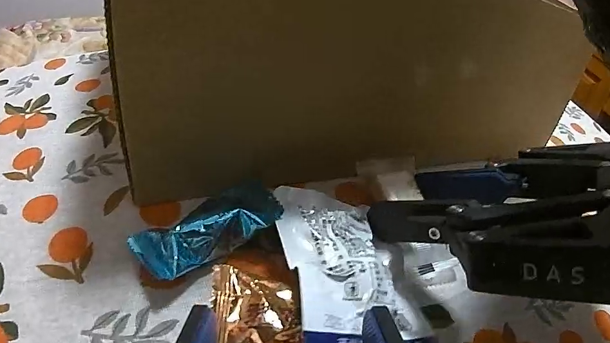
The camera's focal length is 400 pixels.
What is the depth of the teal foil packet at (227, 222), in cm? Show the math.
Physical span ≈ 6.4 cm
Endpoints: (140, 263), (277, 199)
Span in the image = √((277 - 140)² + (263 - 199)²) = 151 px
Depth = focal length × physical span / span in the image = 400 × 6.4 / 151 = 17.0 cm
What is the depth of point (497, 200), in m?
0.174
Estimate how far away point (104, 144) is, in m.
0.216
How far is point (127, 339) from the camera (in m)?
0.137
